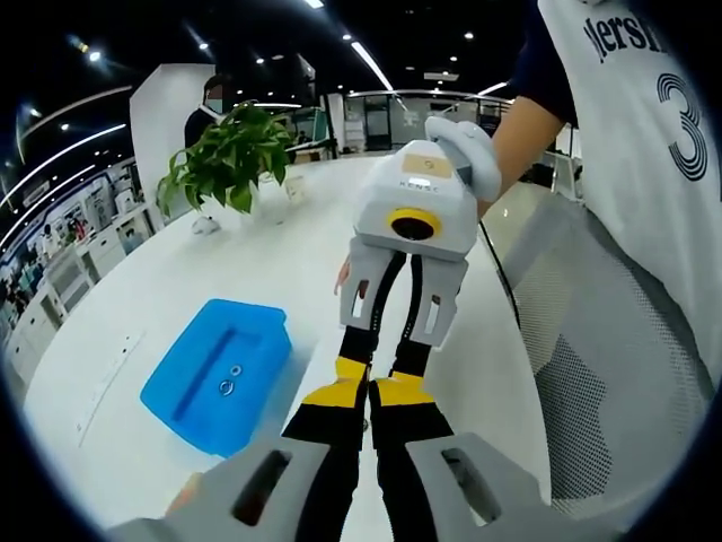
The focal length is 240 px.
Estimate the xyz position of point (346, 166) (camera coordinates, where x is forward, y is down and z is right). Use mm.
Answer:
(1263, -606, -106)

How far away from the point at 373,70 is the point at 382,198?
578.6cm

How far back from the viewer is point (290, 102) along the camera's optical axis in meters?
4.317

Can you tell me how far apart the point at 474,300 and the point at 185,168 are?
2.204 ft

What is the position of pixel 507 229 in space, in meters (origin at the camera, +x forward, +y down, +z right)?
(2.359, -0.494, 1.626)

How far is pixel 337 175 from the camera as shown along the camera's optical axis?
106.7cm

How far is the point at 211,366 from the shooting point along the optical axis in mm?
231

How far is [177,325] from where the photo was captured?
0.290 metres

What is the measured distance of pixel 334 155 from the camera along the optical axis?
1.708 m

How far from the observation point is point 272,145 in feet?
1.551

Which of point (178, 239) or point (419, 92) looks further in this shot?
point (419, 92)

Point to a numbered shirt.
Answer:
[632, 136]

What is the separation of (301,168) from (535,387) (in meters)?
1.554

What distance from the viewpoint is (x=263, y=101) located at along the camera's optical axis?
13.371 feet

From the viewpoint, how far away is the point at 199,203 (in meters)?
0.519

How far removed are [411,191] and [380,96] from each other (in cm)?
656.1

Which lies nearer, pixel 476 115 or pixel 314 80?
pixel 314 80

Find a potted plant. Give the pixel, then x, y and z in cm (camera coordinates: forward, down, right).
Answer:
[231, 158], at (39.6, -23.6, -27.7)

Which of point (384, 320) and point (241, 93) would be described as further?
point (241, 93)
